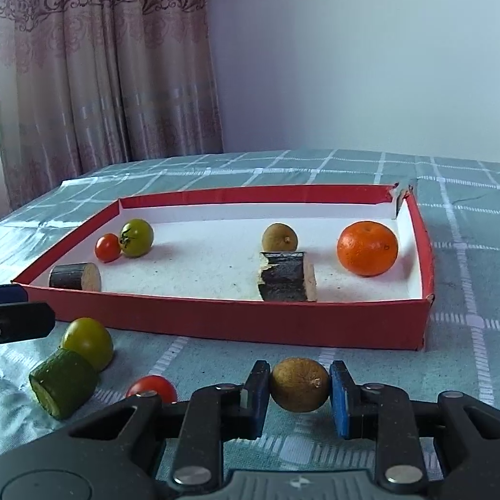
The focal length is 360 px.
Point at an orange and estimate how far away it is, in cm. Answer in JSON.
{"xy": [368, 246], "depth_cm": 25.2}
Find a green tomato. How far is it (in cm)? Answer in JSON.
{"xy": [135, 237], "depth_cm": 30.2}
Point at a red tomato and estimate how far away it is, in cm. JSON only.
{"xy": [170, 391], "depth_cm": 15.9}
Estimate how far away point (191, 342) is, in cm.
21.7
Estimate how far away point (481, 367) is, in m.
0.180
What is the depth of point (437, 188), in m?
0.441
